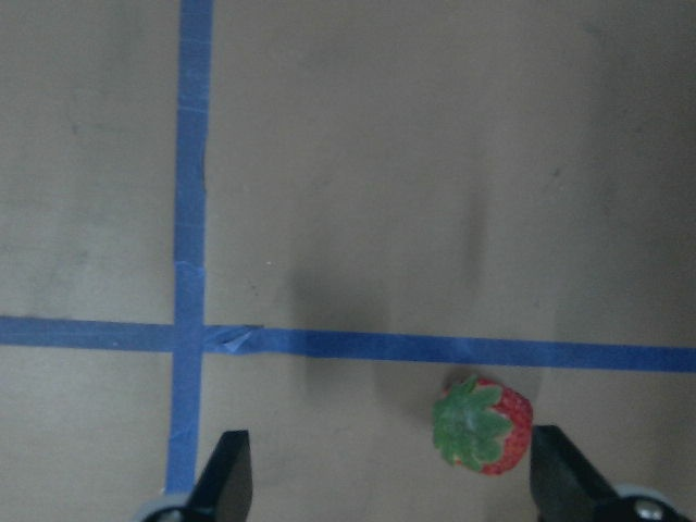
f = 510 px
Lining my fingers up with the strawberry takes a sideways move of 3.0 centimeters right.
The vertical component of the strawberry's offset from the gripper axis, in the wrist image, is 0.9 centimeters up.
